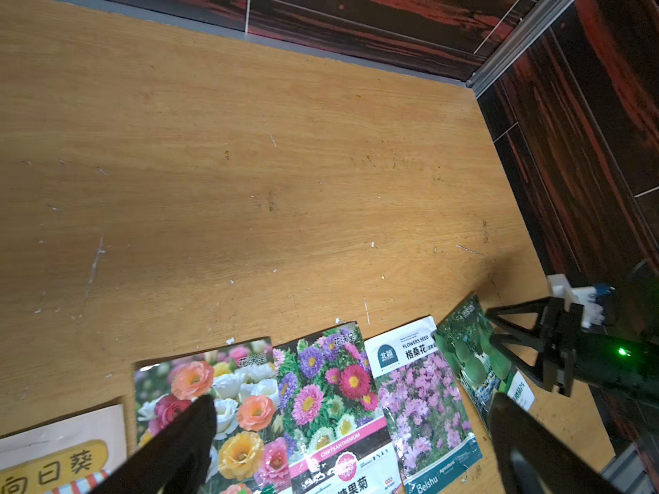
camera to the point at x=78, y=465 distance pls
0.226 m.
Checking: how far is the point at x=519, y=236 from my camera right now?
0.502 m.
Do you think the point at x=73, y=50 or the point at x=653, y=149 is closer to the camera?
The point at x=73, y=50.
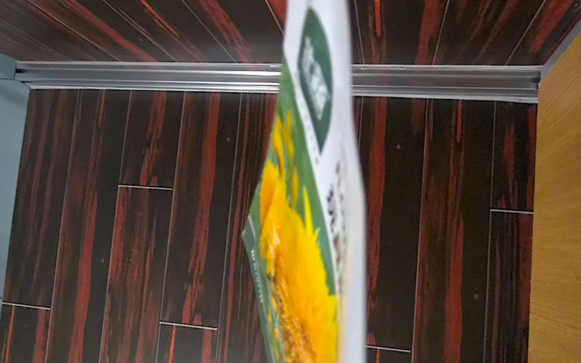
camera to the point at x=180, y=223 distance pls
0.737 m.
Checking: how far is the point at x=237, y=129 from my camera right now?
0.742 m.
